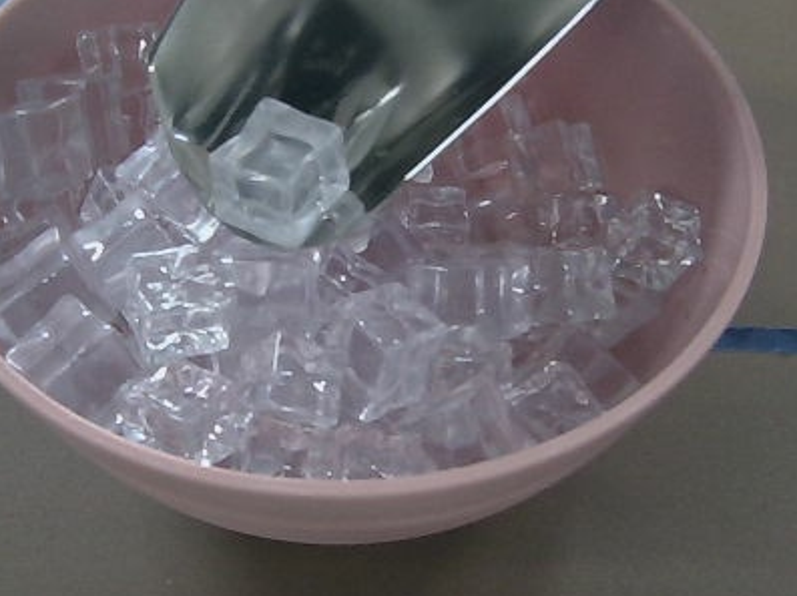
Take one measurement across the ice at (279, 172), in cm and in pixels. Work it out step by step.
Actual size ≈ 2.9 cm
Endpoints: (235, 134), (326, 213)
Size in pixels = √((326 − 235)² + (213 − 134)²) = 121 px
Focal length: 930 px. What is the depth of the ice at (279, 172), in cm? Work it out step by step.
Distance = focal length × actual size ÷ size in pixels = 930 × 2.9 ÷ 121 = 22.3 cm
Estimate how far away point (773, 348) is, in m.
0.305
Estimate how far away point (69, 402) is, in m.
0.187
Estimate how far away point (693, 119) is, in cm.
24.8
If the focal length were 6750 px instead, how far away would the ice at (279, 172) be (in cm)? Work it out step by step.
Distance = focal length × actual size ÷ size in pixels = 6750 × 2.9 ÷ 121 = 161.8 cm
